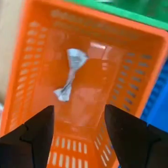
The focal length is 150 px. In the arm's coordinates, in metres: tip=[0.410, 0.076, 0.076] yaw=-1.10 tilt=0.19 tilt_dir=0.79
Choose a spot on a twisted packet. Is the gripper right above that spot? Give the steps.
Twisted packet: pixel (70, 74)
Spot straight below the gripper: (77, 90)
Gap right in the image ≈ -0.008 m
Gap up in the image ≈ 0.020 m
Image right, in the arm's axes = (cos(yaw), sin(yaw)) = (cos(-1.10), sin(-1.10)) = (0.454, -0.891)
Image up, in the arm's axes = (-sin(yaw), cos(yaw)) = (0.891, 0.454)
Move = gap right × image right + gap up × image up = -0.008 × (0.454, -0.891) + 0.020 × (0.891, 0.454) = (0.014, 0.016) m
Goal = tip + move = (0.410, 0.076) + (0.014, 0.016) = (0.424, 0.092) m
Distance to move = √(0.014² + 0.016²) = 0.021 m
Lined up (within 0.02 m)? 0.021 ≥ 0.02, so no
